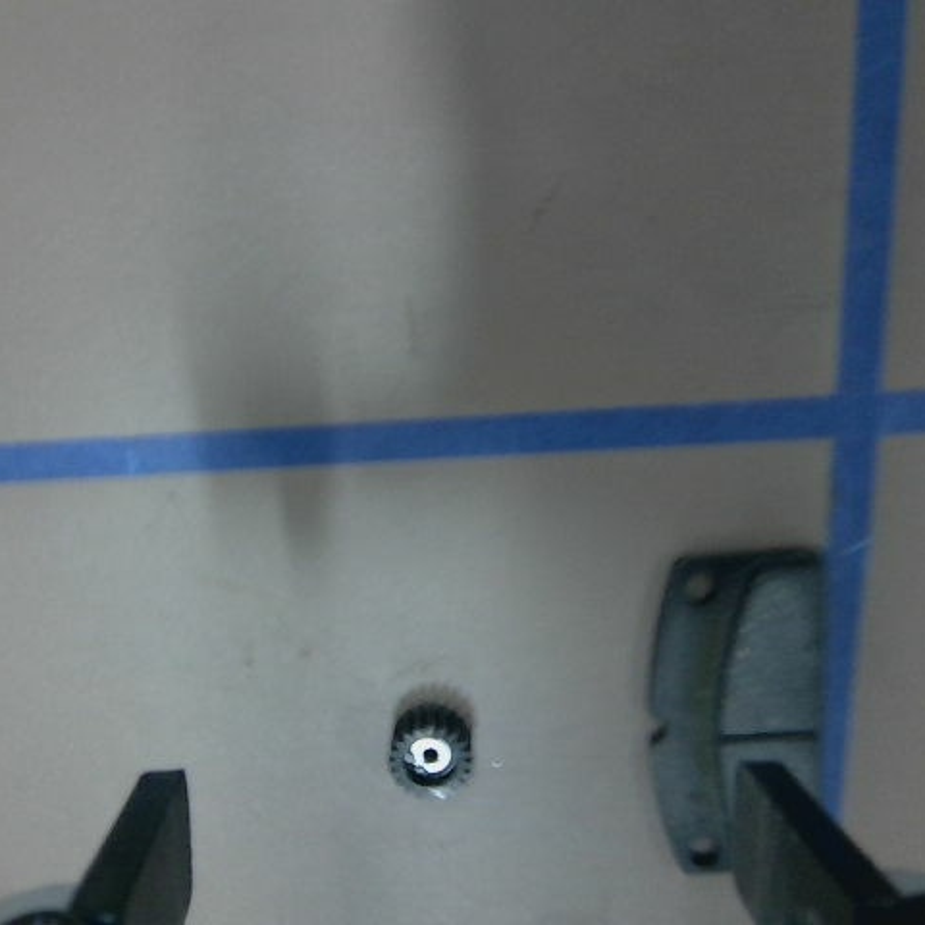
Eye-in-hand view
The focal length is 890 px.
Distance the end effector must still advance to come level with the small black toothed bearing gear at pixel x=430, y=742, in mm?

78

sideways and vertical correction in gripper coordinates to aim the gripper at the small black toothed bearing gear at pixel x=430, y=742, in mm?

left 1, then down 26

